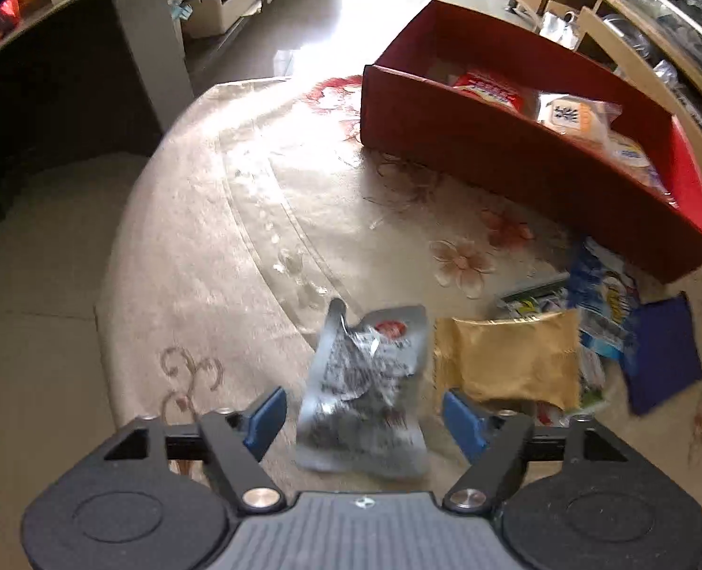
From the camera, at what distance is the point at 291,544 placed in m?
0.045

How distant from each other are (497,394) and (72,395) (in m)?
0.584

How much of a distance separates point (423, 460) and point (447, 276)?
10.4 centimetres

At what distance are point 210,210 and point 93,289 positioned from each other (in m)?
0.428

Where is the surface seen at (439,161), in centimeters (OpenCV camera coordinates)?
(5.9, -8.5, 22.4)

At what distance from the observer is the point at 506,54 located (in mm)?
268

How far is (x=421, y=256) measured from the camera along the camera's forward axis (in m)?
0.205

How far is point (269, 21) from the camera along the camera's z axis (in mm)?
877

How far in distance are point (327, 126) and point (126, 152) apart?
419mm

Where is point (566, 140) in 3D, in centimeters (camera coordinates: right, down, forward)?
(12.2, -8.6, 16.3)

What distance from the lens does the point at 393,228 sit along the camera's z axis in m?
0.212

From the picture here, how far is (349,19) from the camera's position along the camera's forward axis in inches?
35.33

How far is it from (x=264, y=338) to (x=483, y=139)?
173mm

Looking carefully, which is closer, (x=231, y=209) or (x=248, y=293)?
(x=248, y=293)

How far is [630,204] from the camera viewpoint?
0.561 ft

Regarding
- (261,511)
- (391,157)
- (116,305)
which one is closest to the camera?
(261,511)

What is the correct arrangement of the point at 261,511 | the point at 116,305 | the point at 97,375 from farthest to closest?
the point at 97,375, the point at 116,305, the point at 261,511

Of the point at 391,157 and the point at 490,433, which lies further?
the point at 391,157

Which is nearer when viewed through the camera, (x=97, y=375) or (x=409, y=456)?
(x=409, y=456)

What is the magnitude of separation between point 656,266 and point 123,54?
0.584 metres

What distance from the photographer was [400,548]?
4.5 centimetres

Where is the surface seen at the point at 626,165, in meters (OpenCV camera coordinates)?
(0.225, -0.105, 0.213)

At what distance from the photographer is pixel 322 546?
0.045 meters
